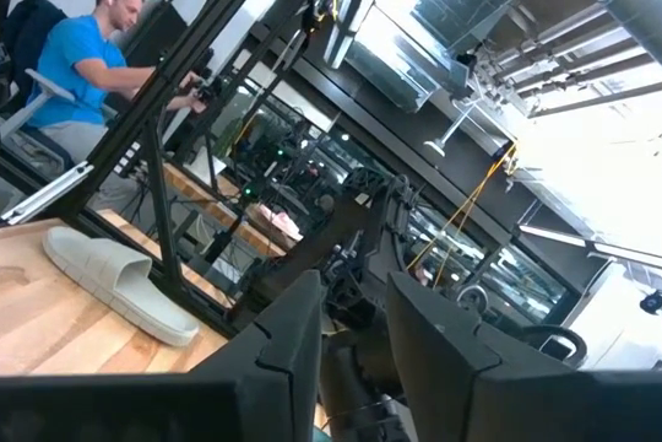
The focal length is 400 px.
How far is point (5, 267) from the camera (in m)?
0.485
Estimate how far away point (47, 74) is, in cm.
198.5
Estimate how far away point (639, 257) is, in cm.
348.2
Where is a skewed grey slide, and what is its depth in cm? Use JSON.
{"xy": [108, 268], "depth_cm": 55.5}
